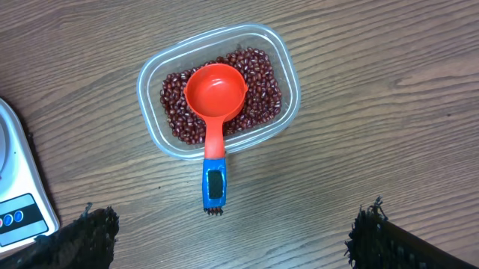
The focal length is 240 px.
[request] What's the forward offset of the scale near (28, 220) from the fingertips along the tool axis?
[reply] roughly 161 millimetres
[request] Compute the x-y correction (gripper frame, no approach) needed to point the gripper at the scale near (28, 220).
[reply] left by 269 millimetres and down by 160 millimetres
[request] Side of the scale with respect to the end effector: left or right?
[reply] left
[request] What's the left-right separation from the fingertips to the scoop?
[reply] left by 24 millimetres
